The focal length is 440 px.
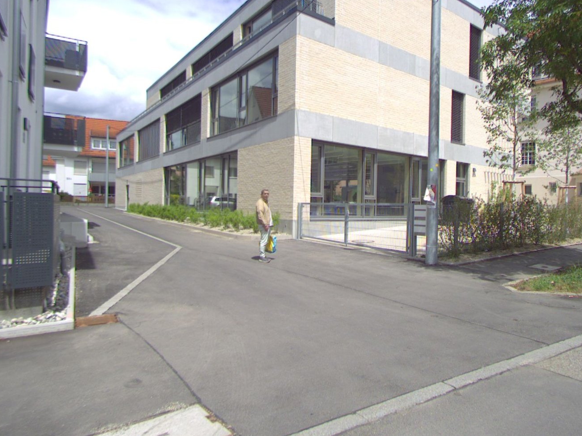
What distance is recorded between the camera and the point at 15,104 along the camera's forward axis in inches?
319

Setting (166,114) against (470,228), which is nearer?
(470,228)

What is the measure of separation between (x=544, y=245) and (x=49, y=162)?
69.9 metres

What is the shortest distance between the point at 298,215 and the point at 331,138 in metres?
3.30

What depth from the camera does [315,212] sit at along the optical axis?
15095 mm

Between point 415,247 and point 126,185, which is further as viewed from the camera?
point 126,185

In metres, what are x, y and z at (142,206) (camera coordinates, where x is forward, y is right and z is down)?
(29.61, -9.93, -0.73)

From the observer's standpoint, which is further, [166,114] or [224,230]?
[166,114]

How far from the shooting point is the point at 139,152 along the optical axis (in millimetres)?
37998

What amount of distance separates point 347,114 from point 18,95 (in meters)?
11.9

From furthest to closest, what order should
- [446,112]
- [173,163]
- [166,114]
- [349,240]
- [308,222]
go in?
1. [166,114]
2. [173,163]
3. [446,112]
4. [308,222]
5. [349,240]

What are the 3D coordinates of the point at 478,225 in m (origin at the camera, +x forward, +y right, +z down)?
(11.06, 4.70, 0.17)

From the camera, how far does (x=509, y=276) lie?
28.4 ft

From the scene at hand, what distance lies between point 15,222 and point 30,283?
0.67 m

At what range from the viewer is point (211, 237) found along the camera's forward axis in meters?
16.0

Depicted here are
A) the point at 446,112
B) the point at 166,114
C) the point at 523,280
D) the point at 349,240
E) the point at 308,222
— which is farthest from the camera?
the point at 166,114

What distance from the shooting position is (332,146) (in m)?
18.8

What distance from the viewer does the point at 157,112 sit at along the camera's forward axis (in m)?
32.0

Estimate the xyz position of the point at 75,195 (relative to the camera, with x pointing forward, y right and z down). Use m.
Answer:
(51.46, -25.02, -2.53)

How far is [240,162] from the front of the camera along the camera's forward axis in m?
19.7

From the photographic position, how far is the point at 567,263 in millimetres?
10414

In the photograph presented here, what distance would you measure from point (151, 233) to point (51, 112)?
587cm

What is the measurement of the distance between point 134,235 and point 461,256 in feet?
38.2
